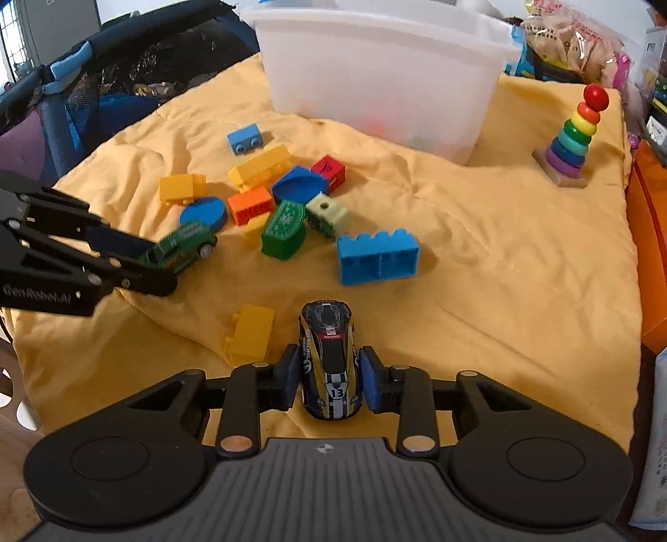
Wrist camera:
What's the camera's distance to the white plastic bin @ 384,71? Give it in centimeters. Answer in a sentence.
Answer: The distance from the camera to the white plastic bin @ 384,71 is 20.8 cm.
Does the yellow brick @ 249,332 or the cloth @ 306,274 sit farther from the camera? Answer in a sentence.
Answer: Of the pair the yellow brick @ 249,332 and the cloth @ 306,274, the one farther out is the cloth.
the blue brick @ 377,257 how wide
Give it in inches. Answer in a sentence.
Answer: The physical width of the blue brick @ 377,257 comes out to 1.1 in.
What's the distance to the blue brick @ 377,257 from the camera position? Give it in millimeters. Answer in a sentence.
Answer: The blue brick @ 377,257 appears at a camera distance of 177 mm.
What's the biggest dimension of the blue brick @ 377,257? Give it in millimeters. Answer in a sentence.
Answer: The length of the blue brick @ 377,257 is about 48 mm.
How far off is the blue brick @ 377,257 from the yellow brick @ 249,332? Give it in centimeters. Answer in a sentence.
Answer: Taking depth into account, the yellow brick @ 249,332 and the blue brick @ 377,257 are 8.3 cm apart.
